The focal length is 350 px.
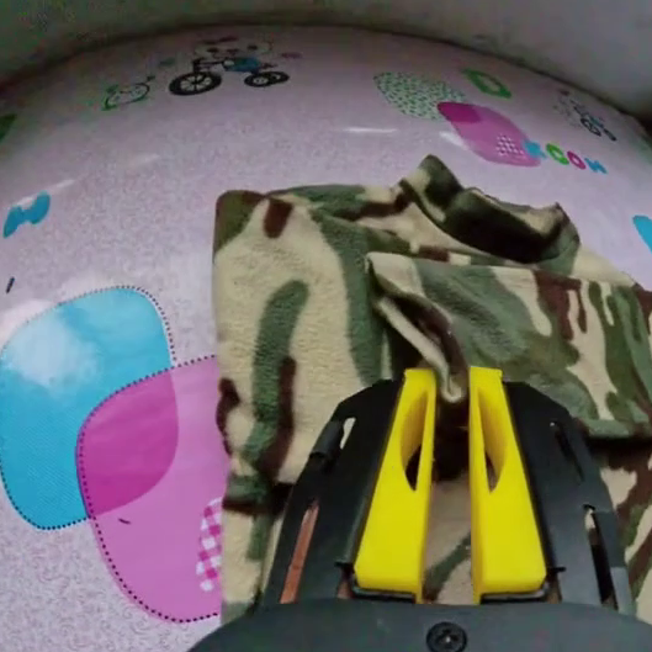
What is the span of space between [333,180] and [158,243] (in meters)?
0.143

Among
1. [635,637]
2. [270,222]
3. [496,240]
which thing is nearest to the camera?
[635,637]

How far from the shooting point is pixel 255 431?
0.159m

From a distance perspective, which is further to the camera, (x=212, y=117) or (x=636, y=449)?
(x=212, y=117)

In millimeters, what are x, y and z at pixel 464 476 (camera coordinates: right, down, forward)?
(77, 87, 177)

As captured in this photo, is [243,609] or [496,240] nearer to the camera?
[243,609]

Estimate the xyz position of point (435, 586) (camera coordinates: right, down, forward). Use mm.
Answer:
(51, 141, 148)

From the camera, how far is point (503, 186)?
0.325m

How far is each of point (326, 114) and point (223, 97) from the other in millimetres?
108

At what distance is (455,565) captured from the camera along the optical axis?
15.4cm

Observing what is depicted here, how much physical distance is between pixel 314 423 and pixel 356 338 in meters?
0.057

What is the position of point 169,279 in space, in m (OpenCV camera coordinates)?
(-0.103, -0.032, 0.222)

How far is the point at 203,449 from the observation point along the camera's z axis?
0.179 metres

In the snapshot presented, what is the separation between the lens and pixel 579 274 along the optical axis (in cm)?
26.3

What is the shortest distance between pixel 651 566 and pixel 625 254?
1.221ft

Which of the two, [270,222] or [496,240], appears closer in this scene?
[270,222]

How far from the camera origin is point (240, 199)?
0.212 meters

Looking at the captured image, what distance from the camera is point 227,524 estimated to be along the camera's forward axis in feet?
0.487

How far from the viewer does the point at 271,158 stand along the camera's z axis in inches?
11.20

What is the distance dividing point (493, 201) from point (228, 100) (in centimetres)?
27.9

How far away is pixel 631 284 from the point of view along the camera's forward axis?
26.6cm

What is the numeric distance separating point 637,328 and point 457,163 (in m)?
0.249

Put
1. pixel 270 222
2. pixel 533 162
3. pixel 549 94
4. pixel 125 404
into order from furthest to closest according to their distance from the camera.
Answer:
pixel 549 94 > pixel 533 162 > pixel 270 222 > pixel 125 404
